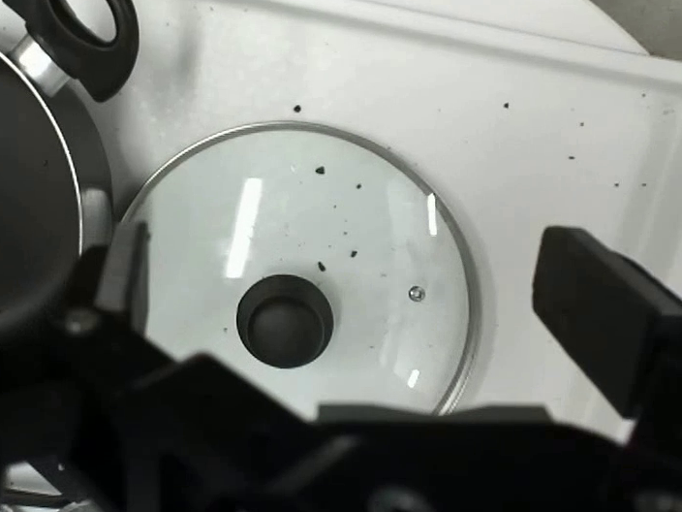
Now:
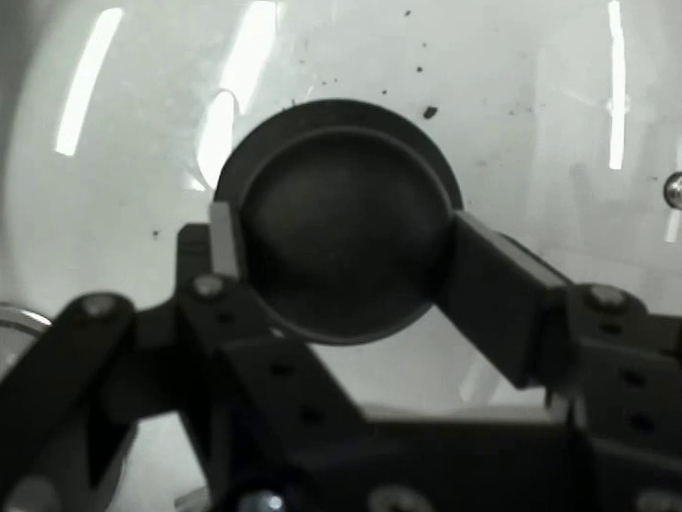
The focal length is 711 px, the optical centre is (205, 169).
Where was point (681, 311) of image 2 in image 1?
on the gripper
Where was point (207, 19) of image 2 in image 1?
[241, 219]
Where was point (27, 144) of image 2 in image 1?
[156, 291]
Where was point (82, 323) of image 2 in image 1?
on the gripper
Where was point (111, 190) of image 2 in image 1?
[204, 310]
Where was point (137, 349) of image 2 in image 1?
on the gripper
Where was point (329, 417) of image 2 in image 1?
on the gripper
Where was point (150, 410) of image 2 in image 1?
on the gripper
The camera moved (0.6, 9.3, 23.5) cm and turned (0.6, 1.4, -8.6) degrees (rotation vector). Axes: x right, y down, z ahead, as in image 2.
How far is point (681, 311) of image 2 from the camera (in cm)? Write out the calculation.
Same point in image 1: it moves with the camera, so can't triangulate
Depth ≈ 11.8 cm
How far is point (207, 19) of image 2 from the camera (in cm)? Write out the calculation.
Same point in image 1: (241, 219)
Lens distortion: small
With the camera's turn undone = (241, 219) rotated by (-0.6, -1.4, 8.6) degrees = (215, 230)
Shift in y = 230 - 19 = 211 px
Pixels from centre = 230 - 169 = 61 px
Depth = (focal length * move down - pixels from centre * move ahead) / shift = (711 * 9.3 - 61 * 23.5) / 211 = (6612.3 - 1433.5) / 211 = 5178.8 / 211 = 24.5 cm
